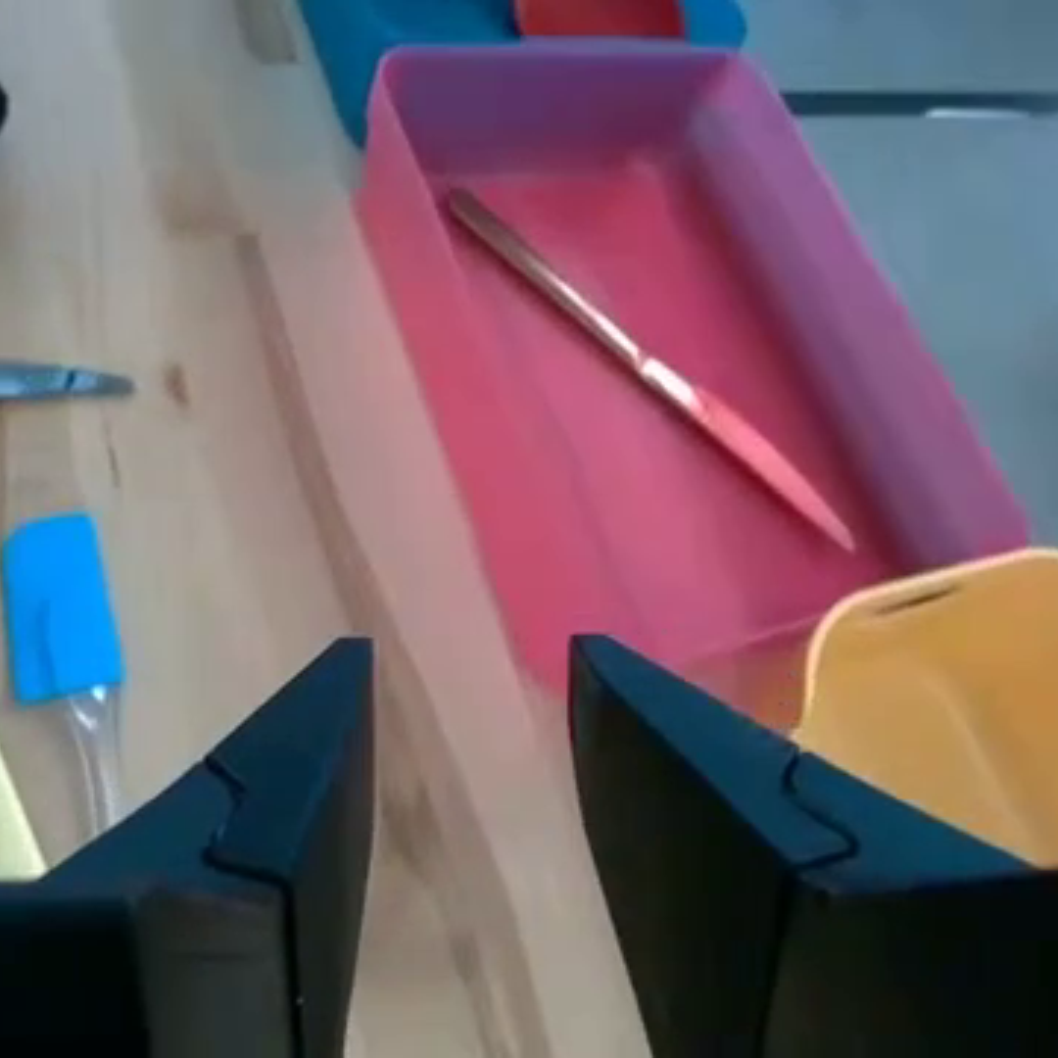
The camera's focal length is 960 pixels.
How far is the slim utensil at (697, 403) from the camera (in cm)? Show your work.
Physical size: about 22.3 cm
Endpoints: (450, 193), (850, 533)
Apparent size = sqrt((850 - 450)^2 + (533 - 193)^2) = 525 px
Distance = focal length * physical size / apparent size = 960 * 22.3 / 525 = 40.8 cm
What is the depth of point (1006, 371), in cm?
177.3
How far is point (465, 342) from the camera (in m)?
0.326
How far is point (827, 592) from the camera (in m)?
0.385
